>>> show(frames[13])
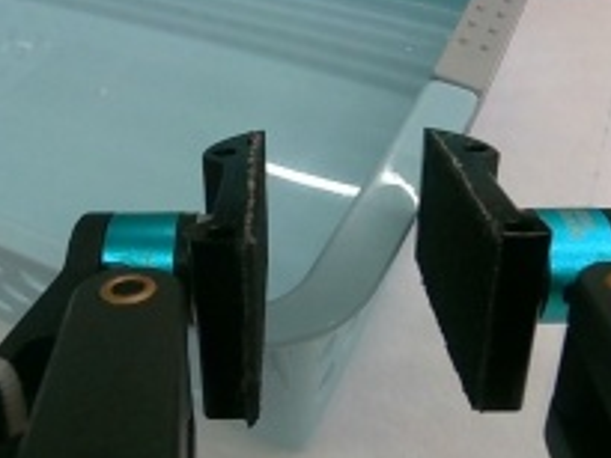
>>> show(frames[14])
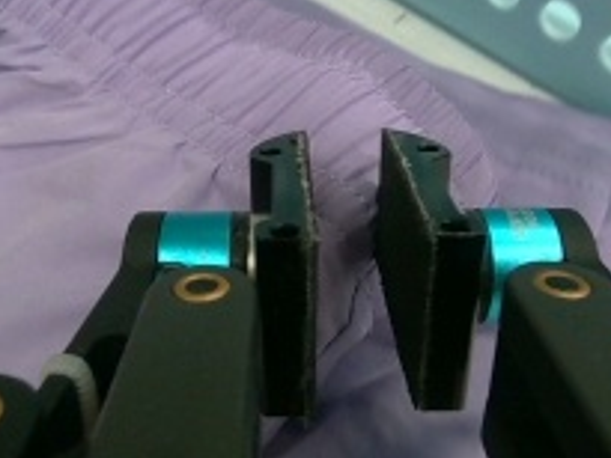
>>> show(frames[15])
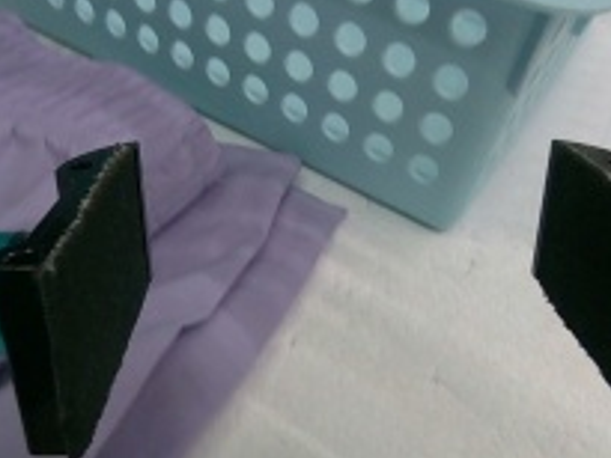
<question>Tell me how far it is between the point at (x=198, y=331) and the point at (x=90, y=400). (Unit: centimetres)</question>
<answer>8.2 cm.</answer>
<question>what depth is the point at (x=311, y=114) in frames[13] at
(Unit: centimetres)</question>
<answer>23.9 cm.</answer>
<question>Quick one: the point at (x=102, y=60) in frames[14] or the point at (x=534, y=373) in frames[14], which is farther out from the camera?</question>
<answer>The point at (x=102, y=60) in frames[14].</answer>
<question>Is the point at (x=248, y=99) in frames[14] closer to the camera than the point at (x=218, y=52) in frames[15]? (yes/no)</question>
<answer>Yes.</answer>
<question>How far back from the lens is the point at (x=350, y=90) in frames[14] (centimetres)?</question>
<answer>13.7 cm.</answer>
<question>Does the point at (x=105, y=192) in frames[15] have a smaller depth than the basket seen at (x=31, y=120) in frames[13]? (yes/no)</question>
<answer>Yes.</answer>
